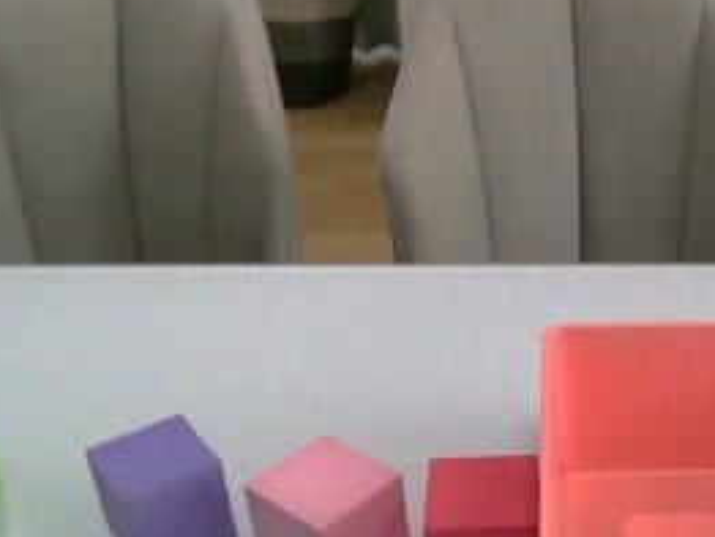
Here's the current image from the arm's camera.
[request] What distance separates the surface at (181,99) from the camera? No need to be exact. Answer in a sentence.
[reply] The depth at the surface at (181,99) is 49 inches.
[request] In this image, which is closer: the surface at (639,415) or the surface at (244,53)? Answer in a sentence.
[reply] The surface at (639,415) and the surface at (244,53) differ in depth, and the closer of them is the surface at (639,415).
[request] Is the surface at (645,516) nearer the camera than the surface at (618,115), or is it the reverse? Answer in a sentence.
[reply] The surface at (645,516) and the surface at (618,115) differ in depth, and the closer of them is the surface at (645,516).
